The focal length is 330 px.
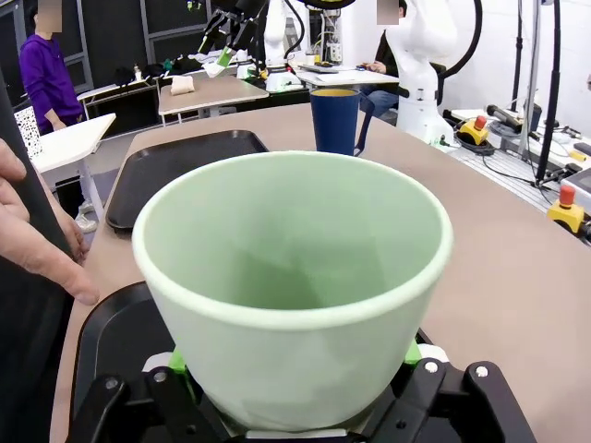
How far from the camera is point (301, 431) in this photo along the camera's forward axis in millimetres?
88

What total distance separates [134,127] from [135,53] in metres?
1.01

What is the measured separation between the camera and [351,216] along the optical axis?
128 mm

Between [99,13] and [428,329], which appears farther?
[99,13]

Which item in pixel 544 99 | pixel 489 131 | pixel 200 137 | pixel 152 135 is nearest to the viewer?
pixel 200 137

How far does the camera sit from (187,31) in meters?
3.70

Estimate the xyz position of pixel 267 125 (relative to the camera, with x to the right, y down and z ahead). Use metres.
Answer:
(-0.064, -0.242, 0.763)

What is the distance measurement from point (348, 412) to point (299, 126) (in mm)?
698

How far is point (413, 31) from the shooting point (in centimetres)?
71.3

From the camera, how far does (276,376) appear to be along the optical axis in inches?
2.74

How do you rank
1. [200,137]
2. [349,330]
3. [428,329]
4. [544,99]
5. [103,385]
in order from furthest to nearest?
1. [544,99]
2. [200,137]
3. [428,329]
4. [103,385]
5. [349,330]

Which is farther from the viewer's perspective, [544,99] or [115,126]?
[115,126]

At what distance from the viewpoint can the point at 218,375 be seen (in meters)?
0.08

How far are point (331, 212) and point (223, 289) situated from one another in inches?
2.12

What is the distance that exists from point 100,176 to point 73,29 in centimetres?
220.2

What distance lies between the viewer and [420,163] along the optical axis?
0.53 meters

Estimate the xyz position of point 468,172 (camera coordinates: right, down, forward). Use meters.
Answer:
(0.288, -0.092, 0.499)

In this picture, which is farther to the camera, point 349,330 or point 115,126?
point 115,126

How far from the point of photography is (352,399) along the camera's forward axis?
0.271ft

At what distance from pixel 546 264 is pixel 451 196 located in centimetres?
17.3

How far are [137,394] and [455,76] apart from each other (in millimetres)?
3402

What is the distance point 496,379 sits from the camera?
85mm

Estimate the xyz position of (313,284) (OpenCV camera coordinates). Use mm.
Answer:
(8, 26, 148)
